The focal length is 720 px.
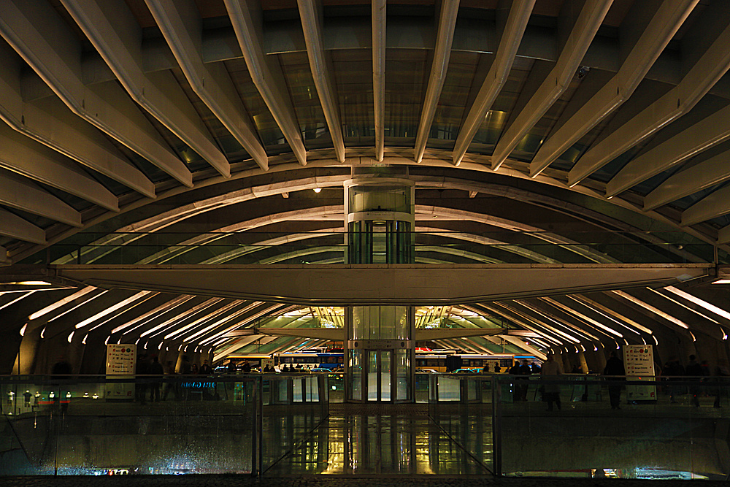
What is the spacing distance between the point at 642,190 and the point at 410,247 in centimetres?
684

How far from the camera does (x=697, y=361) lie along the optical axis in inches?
1351

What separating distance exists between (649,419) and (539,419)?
110cm

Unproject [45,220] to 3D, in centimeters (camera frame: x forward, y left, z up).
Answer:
(2052, 915, 67)

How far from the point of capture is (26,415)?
7.57 metres

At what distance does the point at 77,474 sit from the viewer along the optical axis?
738cm

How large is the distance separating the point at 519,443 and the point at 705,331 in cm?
2729

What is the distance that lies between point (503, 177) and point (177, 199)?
11678mm

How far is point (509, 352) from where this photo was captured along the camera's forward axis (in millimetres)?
70000

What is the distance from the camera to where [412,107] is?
54.5 ft

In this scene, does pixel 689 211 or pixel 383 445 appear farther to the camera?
pixel 689 211

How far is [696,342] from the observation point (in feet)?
111

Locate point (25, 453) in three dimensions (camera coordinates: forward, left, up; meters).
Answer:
(7.46, 3.54, -2.18)

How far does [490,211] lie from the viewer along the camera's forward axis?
28.7 metres

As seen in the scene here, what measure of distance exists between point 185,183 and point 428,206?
11501mm

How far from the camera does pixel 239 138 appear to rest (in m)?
15.7

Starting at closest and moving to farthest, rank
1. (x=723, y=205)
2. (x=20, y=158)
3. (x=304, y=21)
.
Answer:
1. (x=304, y=21)
2. (x=20, y=158)
3. (x=723, y=205)

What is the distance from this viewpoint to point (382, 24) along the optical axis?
10.1m

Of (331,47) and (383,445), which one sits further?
(331,47)

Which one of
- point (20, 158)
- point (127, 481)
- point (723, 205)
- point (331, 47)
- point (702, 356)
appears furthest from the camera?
point (702, 356)

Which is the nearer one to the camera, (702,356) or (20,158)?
(20,158)

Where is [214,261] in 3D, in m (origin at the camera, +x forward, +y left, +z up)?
(20.97, 4.39, -0.51)

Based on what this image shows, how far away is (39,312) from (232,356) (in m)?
41.5
